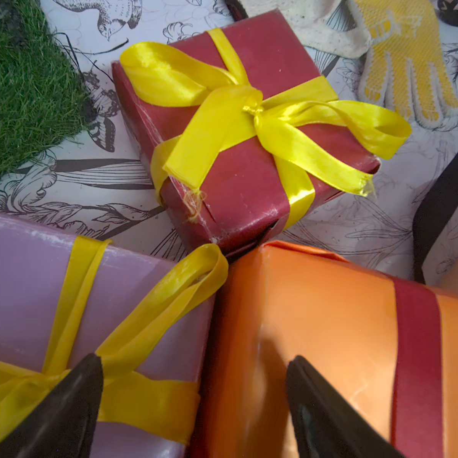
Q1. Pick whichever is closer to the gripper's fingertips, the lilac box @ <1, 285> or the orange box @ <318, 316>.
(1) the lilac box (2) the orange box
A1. 2

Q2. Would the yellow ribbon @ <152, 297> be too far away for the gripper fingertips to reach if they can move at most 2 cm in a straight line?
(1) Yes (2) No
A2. 1

